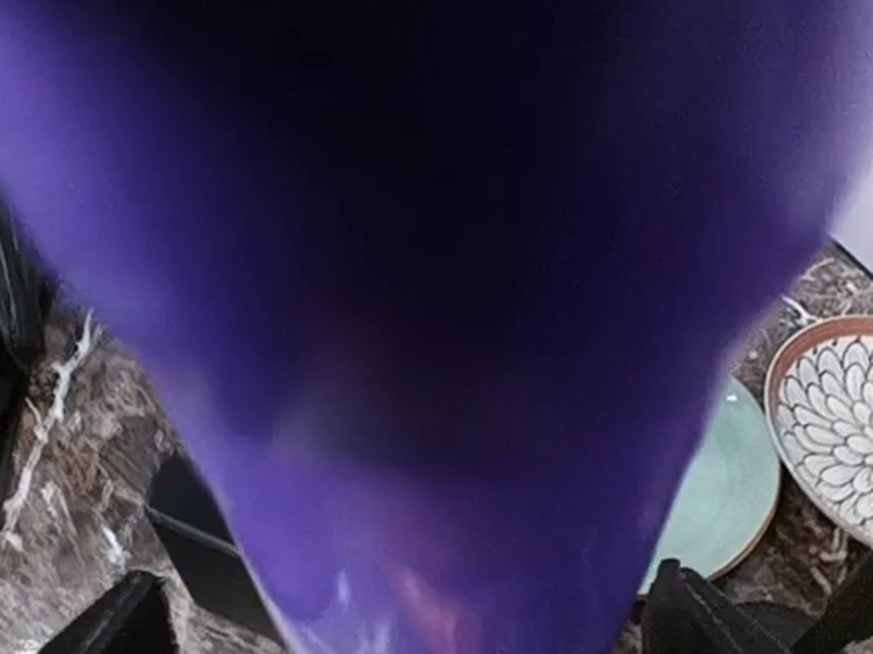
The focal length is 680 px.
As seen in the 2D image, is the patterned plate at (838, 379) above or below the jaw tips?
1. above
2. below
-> 1.
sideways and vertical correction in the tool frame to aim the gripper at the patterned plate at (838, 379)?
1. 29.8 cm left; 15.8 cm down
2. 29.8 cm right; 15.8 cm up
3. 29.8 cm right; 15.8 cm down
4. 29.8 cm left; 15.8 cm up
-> 3.
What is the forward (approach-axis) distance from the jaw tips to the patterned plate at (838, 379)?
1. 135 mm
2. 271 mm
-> 2.
